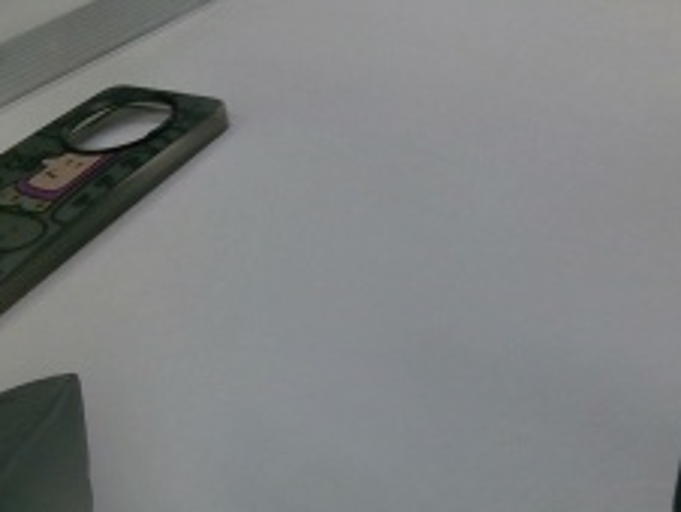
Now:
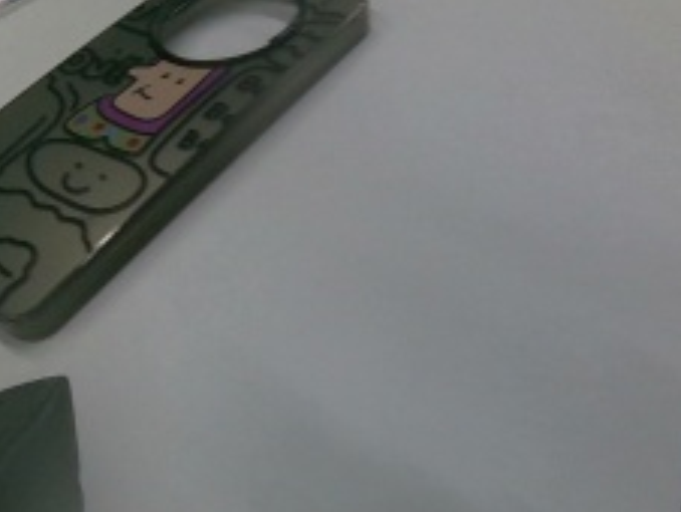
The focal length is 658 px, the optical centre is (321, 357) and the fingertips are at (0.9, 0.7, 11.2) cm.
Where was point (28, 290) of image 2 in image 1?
out of view
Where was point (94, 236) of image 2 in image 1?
[4, 266]
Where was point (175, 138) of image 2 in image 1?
[71, 200]
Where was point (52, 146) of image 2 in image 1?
out of view
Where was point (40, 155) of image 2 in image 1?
out of view
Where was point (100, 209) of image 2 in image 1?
[11, 248]
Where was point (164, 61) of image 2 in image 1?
[68, 153]
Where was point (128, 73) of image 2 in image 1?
[40, 163]
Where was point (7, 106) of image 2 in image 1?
out of view
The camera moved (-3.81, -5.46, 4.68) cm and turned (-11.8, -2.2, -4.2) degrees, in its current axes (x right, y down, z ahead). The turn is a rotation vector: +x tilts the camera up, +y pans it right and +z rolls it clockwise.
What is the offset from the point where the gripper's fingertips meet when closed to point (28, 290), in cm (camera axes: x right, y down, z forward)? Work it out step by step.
Same point in image 1: out of view, so can't triangulate
Depth by eye ≈ 17.2 cm
Right of the camera = (x - centre x) * depth / focal length = (28 - 321) * 17.2 / 658 = -7.7 cm
Down from the camera = (y - centre y) * depth / focal length = (290 - 357) * 17.2 / 658 = -1.8 cm
From the fingertips = (right, down, depth) - fingertips = (-7.7, -1.8, 17.2) - (0.9, 0.7, 11.2) = (-8.6, -2.5, 6.0) cm
Is that point where the fingertips would close? no
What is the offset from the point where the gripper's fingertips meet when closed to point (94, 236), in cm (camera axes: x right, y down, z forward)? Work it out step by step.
Same point in image 1: (4, 266)
Lens distortion: small
Without the rotation = (4, 266) rotated by (11.8, 2.2, 4.2) degrees = (31, 101)
Disparity in y = 101 - 236 = -135 px
Pixels from centre = 101 - 357 = -256 px
Depth = (focal length * move down - pixels from centre * move ahead) / disparity = (658 * (-5.46) - (-256) * 4.68) / (-135) = (-3592.68 - (-1198.08)) / (-135) = -2394.6 / (-135) = 17.7 cm
Right of the camera = (x - centre x) * depth / focal length = (94 - 321) * 17.7 / 658 = -6.1 cm
Down from the camera = (y - centre y) * depth / focal length = (236 - 357) * 17.7 / 658 = -3.3 cm
From the fingertips = (right, down, depth) - fingertips = (-6.1, -3.3, 17.7) - (0.9, 0.7, 11.2) = (-7.0, -4.0, 6.5) cm
Is that point where the fingertips would close? no
